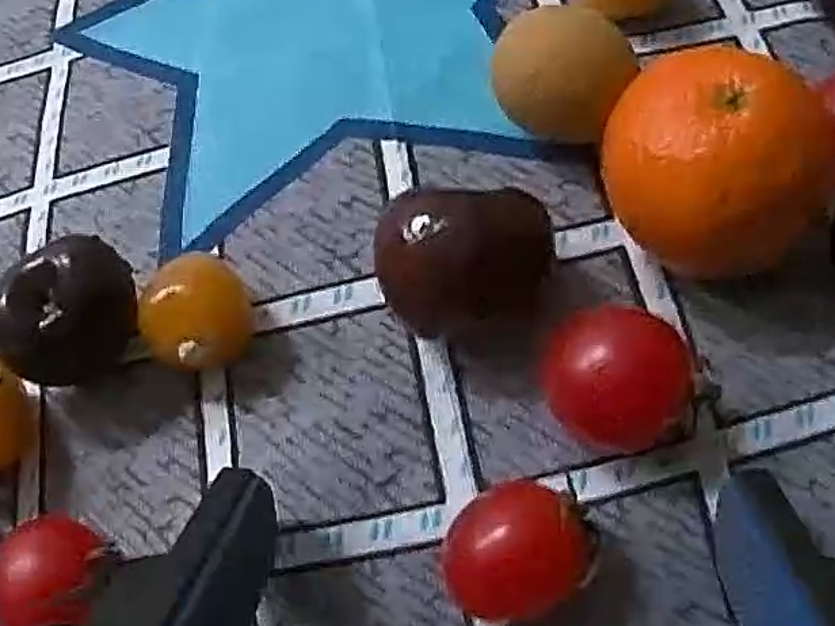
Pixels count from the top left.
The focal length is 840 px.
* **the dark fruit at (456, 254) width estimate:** 3 cm.
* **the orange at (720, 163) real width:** 4 cm.
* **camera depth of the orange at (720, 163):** 12 cm.
